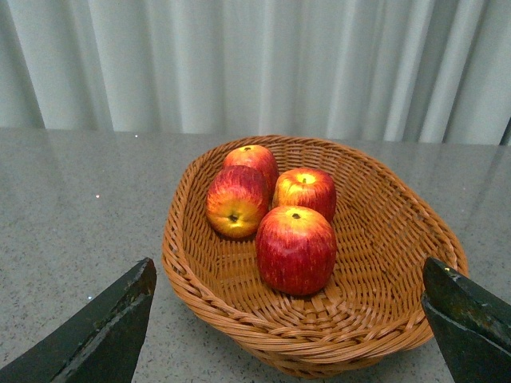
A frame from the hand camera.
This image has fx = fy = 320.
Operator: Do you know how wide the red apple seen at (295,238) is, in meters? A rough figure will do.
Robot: 0.06 meters.
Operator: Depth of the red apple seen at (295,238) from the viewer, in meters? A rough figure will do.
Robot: 0.25 meters.
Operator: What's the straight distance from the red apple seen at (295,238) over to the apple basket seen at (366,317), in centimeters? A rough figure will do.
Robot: 8 centimeters.
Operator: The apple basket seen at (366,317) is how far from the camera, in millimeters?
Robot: 248 millimeters.
